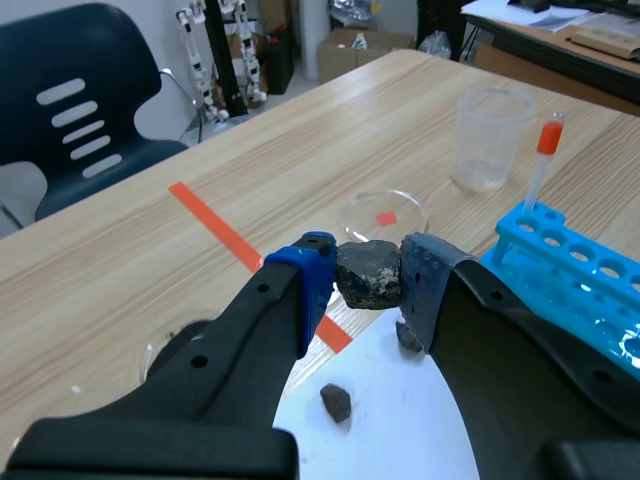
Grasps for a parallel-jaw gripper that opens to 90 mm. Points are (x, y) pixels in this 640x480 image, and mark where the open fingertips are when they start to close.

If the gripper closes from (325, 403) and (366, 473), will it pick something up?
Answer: No

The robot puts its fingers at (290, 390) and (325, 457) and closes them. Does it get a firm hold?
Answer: No

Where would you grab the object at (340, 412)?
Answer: [[316, 422], [356, 386]]

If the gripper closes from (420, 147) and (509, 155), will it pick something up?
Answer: No

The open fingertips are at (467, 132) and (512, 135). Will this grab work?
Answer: No

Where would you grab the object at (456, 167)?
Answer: [[447, 120], [532, 132]]

